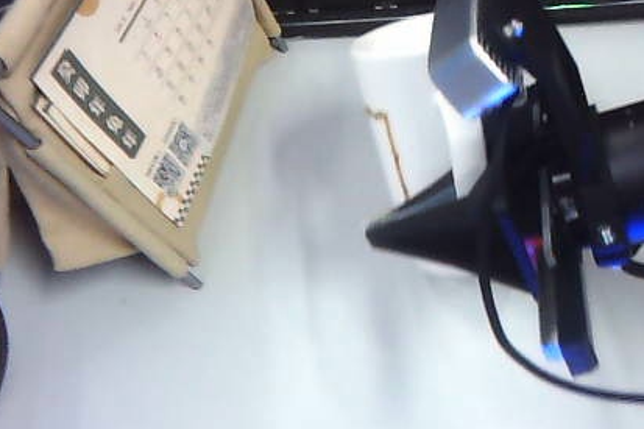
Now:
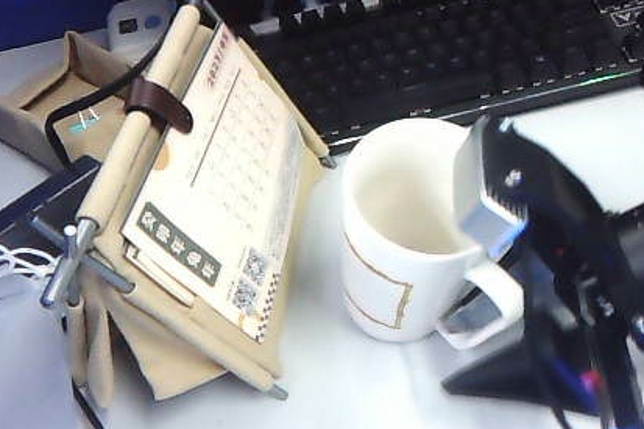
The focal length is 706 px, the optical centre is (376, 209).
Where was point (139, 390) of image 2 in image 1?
[38, 258]
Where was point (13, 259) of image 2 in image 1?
out of view
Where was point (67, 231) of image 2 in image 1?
out of view
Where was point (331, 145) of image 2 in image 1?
[284, 26]
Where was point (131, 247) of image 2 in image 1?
[42, 98]
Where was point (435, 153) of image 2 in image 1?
[402, 51]
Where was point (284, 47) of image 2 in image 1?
out of view
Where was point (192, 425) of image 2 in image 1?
[93, 301]
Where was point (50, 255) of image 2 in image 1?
out of view
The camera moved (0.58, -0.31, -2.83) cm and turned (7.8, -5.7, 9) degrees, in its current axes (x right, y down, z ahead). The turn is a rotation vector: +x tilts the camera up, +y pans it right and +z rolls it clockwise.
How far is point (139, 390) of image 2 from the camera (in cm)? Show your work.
Same point in image 1: (38, 258)
Lens distortion: small
Without the rotation = (38, 258) rotated by (-7.8, 5.7, -9) degrees = (133, 398)
Shift in y = 398 - 390 = 8 px, too small to triangulate
Depth ≈ 44.0 cm
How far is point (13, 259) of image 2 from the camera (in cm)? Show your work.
Same point in image 1: out of view, so can't triangulate
Depth ≈ 44.8 cm
